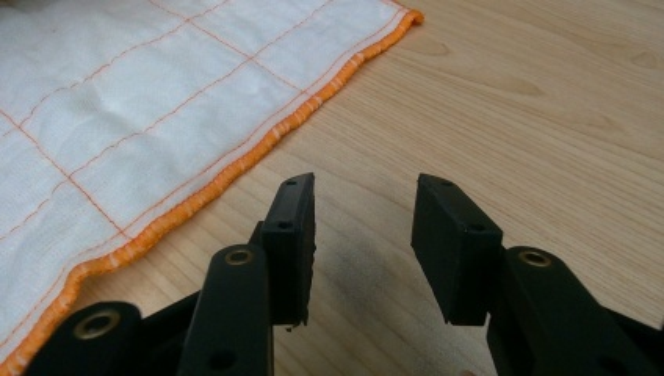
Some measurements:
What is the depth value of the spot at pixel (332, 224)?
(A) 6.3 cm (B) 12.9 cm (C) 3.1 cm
B
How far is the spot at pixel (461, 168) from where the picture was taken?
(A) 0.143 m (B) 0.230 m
A
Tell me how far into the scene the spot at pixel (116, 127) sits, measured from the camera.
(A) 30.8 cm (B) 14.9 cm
B
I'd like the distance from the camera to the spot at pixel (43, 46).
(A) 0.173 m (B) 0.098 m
A
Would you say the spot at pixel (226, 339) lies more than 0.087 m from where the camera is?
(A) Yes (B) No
B
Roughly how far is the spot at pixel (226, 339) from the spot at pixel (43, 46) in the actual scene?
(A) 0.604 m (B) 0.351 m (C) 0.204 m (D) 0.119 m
C
